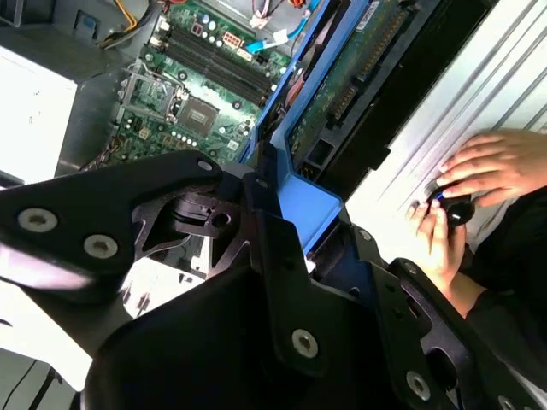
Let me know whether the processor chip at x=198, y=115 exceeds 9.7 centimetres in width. no
